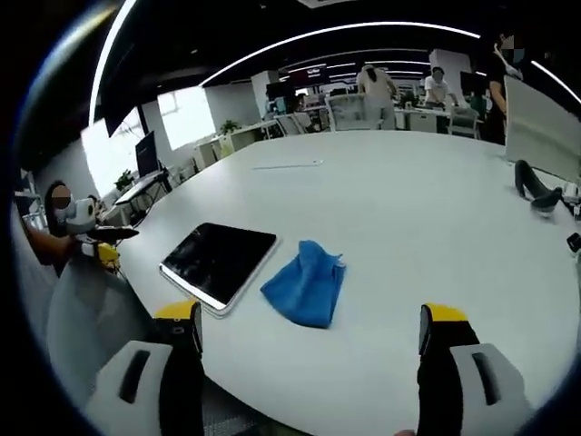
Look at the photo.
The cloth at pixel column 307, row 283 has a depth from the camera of 8.5 in.
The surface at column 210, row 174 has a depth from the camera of 33.2 in.
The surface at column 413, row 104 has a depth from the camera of 88.4 in.
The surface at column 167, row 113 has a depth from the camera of 136.0 in.
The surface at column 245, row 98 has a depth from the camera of 197.8 in.
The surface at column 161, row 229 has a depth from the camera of 18.3 in.
